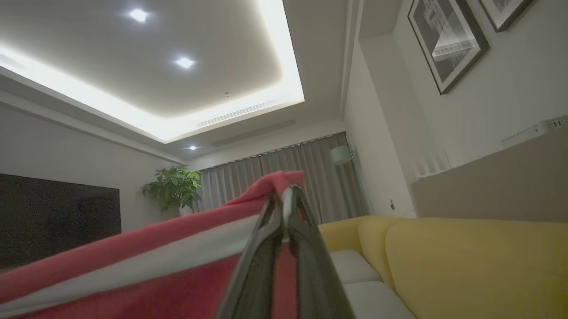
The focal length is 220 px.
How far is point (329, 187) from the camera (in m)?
3.61
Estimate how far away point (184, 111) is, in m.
2.94
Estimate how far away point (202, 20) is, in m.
1.74
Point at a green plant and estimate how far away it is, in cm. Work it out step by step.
Position in the image: (172, 189)
Opposite edges: (170, 167), (173, 206)
Apparent size = sqrt((173 - 170)^2 + (206 - 167)^2) = 39 px
Physical size ≈ 57.7 cm
Depth = focal length * physical size / apparent size = 220 * 57.7 / 39 = 325.5 cm
